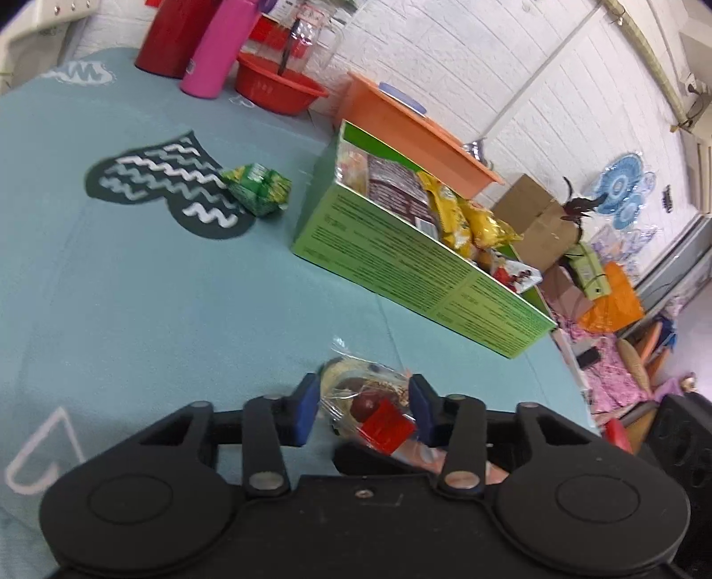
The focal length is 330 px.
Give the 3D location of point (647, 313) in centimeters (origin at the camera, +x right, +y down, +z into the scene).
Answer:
(242.2, 7.3, 206.9)

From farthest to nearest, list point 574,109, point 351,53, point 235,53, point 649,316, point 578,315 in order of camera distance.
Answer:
point 649,316 > point 578,315 > point 574,109 > point 351,53 > point 235,53

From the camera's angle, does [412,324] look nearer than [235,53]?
Yes

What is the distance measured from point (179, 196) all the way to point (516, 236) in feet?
1.183

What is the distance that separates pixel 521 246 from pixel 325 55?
2.334ft

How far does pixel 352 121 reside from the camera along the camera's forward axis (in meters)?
0.468

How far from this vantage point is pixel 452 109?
66.4cm

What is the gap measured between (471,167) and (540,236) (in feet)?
1.575

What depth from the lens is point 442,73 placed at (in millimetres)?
589

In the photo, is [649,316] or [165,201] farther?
[649,316]

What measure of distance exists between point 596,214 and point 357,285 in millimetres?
1255

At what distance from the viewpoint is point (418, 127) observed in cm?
43.2

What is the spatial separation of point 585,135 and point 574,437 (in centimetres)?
108.5

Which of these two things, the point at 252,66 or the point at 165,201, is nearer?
the point at 165,201

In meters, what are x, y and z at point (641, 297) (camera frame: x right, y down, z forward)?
(1.990, -0.054, 1.770)

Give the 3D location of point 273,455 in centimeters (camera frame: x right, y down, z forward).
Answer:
(-2.1, 3.4, 6.8)

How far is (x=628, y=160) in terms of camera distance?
84.9cm

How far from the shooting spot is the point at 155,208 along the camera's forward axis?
0.193 meters

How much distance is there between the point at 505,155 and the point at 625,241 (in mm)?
999

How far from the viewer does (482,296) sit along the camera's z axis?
0.282 meters

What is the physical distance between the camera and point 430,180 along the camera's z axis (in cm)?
33.8

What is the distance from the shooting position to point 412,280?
0.883 feet

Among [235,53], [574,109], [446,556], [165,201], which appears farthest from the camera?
[574,109]
